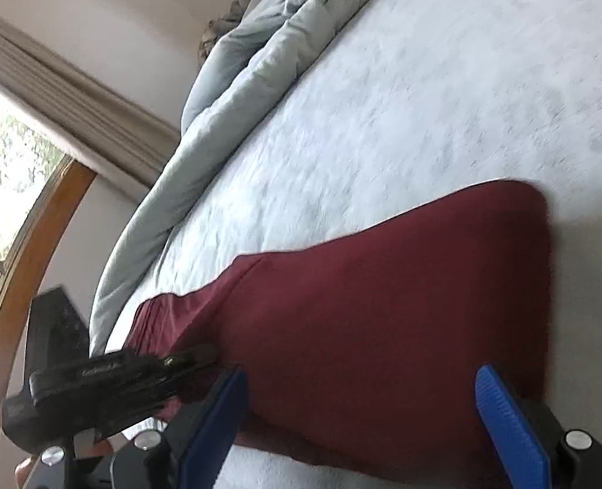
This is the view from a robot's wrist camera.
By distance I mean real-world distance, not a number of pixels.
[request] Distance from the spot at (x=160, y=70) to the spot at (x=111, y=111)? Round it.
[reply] 19 inches
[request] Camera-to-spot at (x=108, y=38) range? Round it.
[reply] 63 inches
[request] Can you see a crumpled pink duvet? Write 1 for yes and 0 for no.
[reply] 0
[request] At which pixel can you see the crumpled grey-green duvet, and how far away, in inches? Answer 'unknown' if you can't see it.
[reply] (x=303, y=7), 34 inches
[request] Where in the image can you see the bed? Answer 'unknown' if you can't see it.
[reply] (x=596, y=66)
